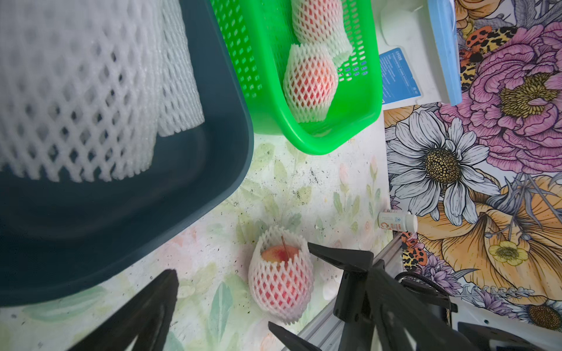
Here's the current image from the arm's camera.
Give the depth of the small white bottle relative to the camera. Measure in centimetres.
Answer:
The small white bottle sits about 51 cm away.
Before I do anything, I need to know how wide the small white bottle is. Measure in centimetres.
Answer:
roughly 5 cm
